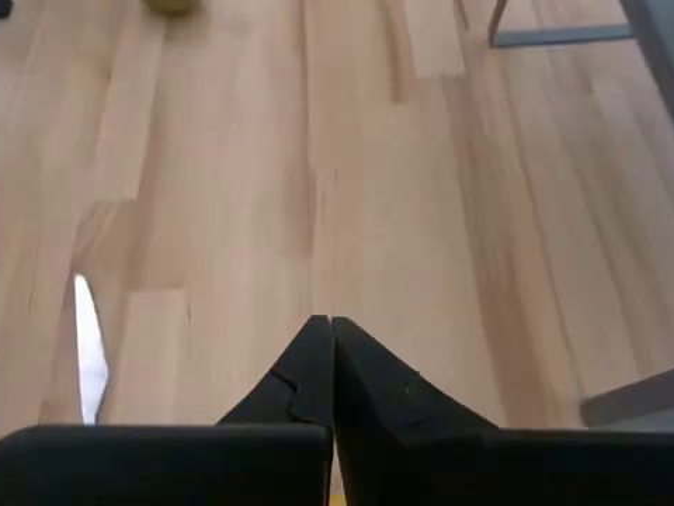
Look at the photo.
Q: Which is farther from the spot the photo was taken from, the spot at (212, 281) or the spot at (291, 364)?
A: The spot at (212, 281).
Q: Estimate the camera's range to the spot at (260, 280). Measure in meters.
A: 0.323m.
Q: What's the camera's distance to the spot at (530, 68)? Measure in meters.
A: 0.402m.
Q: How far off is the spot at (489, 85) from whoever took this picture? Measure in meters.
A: 0.395m.
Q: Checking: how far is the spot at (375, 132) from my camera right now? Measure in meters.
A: 0.376m.
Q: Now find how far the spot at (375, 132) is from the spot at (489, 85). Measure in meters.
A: 0.107m.
